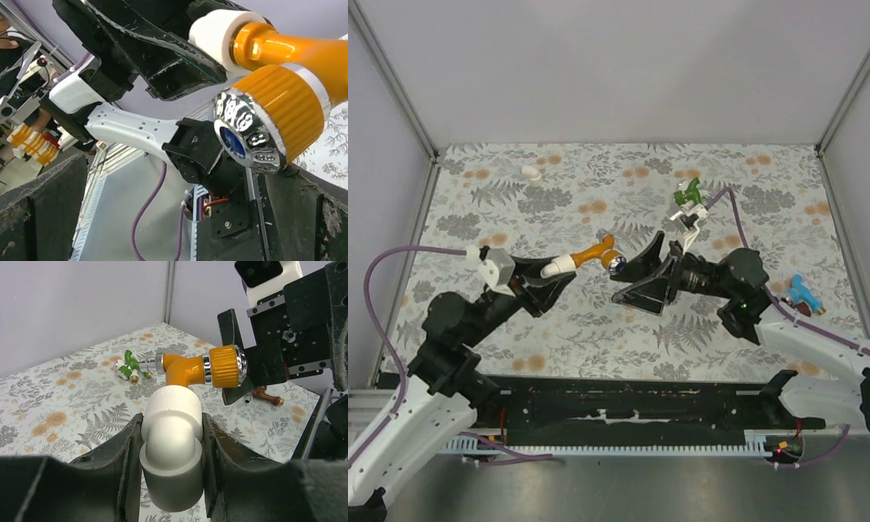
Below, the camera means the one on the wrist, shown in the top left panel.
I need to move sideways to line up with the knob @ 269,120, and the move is 3 cm to the right.
